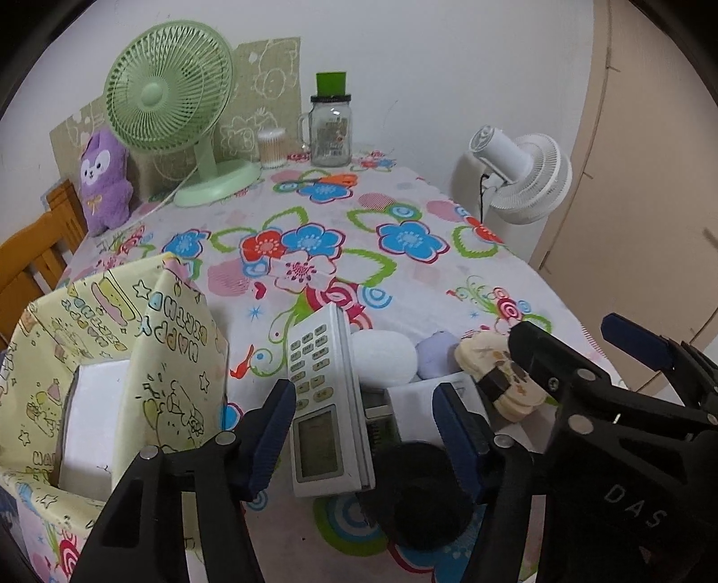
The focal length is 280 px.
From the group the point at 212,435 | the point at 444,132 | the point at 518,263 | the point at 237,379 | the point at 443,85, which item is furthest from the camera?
the point at 444,132

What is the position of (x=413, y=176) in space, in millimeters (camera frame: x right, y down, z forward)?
(91, -244, 442)

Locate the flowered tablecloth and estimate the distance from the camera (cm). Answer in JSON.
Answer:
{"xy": [404, 278], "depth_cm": 26.2}

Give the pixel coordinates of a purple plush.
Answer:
(106, 180)

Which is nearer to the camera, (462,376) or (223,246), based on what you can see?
(462,376)

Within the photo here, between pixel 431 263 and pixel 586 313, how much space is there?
1.120 meters

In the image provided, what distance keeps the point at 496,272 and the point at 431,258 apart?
75mm

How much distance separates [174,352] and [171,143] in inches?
14.06

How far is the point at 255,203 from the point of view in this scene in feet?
1.201

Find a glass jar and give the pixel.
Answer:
(330, 135)

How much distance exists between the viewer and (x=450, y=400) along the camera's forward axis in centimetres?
9.4

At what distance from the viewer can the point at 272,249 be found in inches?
11.43

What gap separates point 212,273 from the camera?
0.264m

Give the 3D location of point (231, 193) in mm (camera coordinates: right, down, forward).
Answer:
(-217, -201, 394)

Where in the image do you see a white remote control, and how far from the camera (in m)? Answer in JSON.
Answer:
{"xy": [321, 404], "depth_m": 0.148}

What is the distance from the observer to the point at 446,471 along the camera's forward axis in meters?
0.121

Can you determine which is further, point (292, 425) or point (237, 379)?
point (237, 379)

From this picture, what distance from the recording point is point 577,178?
767 millimetres

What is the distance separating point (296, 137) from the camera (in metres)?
0.508

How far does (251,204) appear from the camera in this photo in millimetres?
366

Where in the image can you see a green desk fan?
(166, 94)

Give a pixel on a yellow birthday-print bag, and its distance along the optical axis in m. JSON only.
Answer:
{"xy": [148, 341], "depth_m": 0.098}
